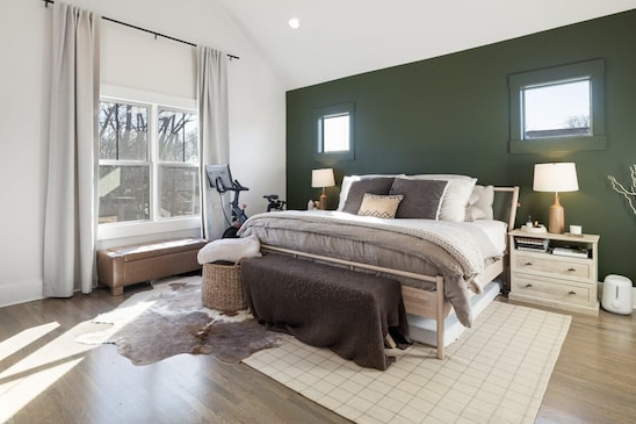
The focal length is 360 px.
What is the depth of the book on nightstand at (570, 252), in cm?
316.6
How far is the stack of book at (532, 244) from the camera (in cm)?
335.0
